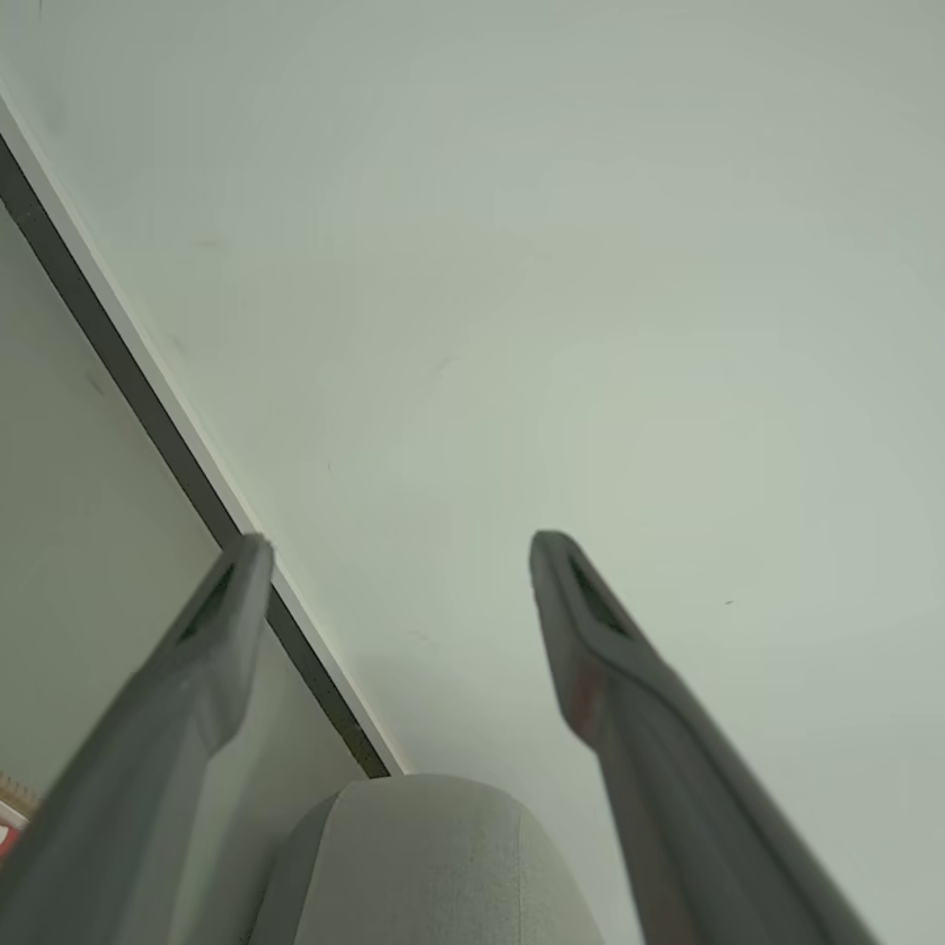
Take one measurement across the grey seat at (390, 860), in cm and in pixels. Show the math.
Actual span ≈ 31.8 cm
Edge pixels: (278, 860), (562, 860)
Span in the image = 562 - 278 = 284 px
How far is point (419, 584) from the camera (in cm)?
83.9
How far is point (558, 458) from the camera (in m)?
0.72
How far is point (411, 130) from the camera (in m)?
0.58
